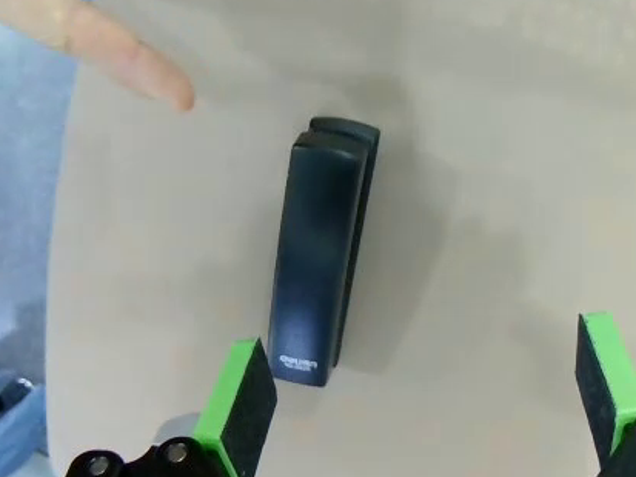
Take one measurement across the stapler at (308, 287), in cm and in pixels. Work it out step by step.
Real span ≈ 12.1 cm
Endpoints: (291, 382), (339, 119)
Span in pixels = √((339 − 291)² + (382 − 119)²) = 267 px
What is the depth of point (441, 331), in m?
0.268
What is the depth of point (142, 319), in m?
0.276
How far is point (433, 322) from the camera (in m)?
0.268
